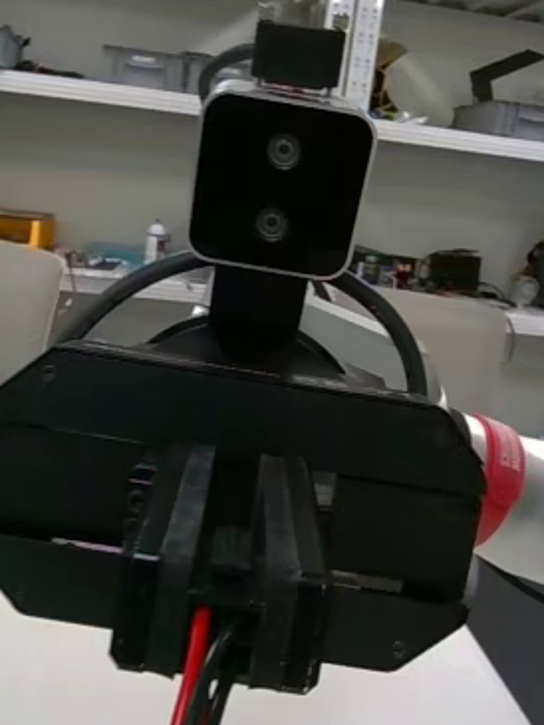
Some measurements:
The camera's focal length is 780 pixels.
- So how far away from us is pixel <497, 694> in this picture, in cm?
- Close to 79.5 cm.
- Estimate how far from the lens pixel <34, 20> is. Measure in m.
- Around 2.731 m.
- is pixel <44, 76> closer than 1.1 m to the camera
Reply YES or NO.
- NO
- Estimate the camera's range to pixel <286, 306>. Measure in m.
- It's 0.216 m away.
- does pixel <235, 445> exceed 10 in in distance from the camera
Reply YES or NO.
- NO
